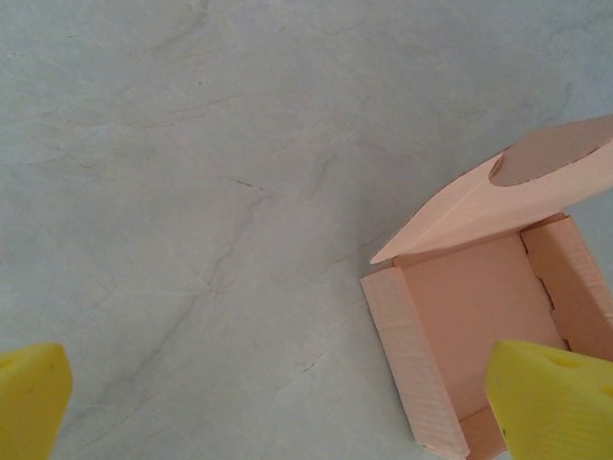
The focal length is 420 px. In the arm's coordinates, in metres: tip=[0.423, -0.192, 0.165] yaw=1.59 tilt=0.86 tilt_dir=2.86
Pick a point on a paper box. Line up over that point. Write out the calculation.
Paper box: at (489, 264)
Where the gripper would land: (189, 364)
Offset right in the picture ≈ 0.210 m
Offset up in the picture ≈ 0.066 m
Picture right, in the arm's axes = (cos(yaw), sin(yaw)) = (cos(1.59), sin(1.59)) = (-0.019, 1.000)
Picture up, in the arm's axes = (-sin(yaw), cos(yaw)) = (-1.000, -0.019)
Move = offset right × picture right + offset up × picture up = 0.210 × (-0.019, 1.000) + 0.066 × (-1.000, -0.019) = (-0.070, 0.209) m
Target = tip + move = (0.423, -0.192) + (-0.070, 0.209) = (0.353, 0.017) m
Distance to move = √((-0.070)² + 0.209²) = 0.220 m
Lined up already (within 0.02 m)? 0.220 ≥ 0.02, so no
